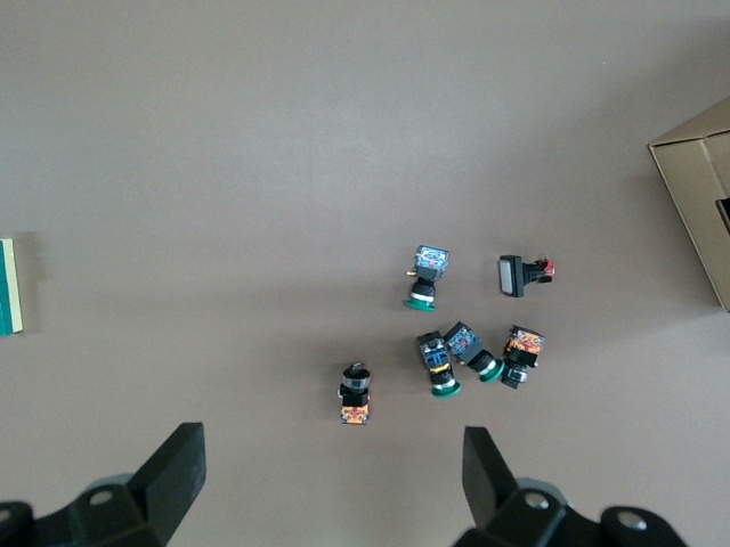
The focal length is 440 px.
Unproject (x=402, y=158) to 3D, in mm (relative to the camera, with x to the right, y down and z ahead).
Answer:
(42, -144, 547)

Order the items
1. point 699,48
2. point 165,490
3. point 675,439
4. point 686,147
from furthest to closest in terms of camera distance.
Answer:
point 675,439 > point 699,48 > point 686,147 > point 165,490

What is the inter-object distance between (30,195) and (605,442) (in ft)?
2.703

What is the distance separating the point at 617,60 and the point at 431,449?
55.1 centimetres

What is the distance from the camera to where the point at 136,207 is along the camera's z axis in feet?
1.806

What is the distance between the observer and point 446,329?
580 millimetres

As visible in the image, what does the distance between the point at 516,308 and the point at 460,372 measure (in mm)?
112

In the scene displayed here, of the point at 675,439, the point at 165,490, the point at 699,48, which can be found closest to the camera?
the point at 165,490

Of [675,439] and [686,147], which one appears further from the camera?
[675,439]

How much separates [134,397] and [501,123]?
595 millimetres

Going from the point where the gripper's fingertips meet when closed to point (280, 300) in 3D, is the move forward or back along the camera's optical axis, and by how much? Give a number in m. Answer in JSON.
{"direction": "forward", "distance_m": 0.407}

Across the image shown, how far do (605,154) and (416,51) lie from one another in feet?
0.875

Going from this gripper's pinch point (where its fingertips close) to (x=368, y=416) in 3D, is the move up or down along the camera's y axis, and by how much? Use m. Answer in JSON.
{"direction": "down", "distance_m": 0.131}

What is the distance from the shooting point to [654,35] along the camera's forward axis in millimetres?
529

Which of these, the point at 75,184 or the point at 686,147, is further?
the point at 75,184

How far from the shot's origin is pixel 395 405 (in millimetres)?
594

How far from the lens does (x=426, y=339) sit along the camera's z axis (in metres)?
0.564

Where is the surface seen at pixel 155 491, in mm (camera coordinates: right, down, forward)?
(-56, 57, 115)

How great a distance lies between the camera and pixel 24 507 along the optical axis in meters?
0.097

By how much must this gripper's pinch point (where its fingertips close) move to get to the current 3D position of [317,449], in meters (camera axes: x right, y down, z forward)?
(-0.058, 0.179, 0.439)

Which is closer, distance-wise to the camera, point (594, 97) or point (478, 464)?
point (478, 464)

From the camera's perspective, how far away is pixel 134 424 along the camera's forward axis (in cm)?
59.3

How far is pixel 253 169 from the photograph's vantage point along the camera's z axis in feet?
1.790

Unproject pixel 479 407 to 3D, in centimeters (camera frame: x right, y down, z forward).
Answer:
(15.1, 17.9, 59.7)

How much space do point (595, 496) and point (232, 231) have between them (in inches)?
24.39

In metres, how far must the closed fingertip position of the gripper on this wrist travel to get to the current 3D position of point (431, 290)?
0.397

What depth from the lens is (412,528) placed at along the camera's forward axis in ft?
2.041
